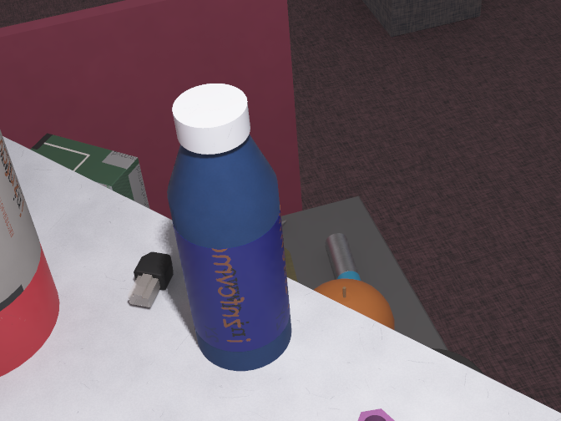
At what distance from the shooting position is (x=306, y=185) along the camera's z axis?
2066mm

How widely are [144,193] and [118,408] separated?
1.029 ft

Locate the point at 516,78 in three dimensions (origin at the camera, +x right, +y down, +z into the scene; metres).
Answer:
(0.611, -0.341, 2.316)

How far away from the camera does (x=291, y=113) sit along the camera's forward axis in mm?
1127

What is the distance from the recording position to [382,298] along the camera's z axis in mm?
708

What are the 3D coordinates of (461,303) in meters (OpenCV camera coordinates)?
(0.358, 0.185, 1.768)

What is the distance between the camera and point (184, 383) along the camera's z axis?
424 millimetres

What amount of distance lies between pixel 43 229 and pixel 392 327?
308 mm

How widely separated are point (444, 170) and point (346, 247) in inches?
51.33

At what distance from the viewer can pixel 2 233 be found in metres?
0.397

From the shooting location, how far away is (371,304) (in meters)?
0.693

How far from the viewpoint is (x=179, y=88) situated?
3.456ft

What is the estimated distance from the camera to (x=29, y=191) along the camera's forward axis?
1.768ft

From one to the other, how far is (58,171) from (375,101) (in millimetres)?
1798

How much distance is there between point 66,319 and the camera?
0.459m

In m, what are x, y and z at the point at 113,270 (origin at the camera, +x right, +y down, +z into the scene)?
(-0.092, 0.033, 0.484)

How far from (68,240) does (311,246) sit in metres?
0.372
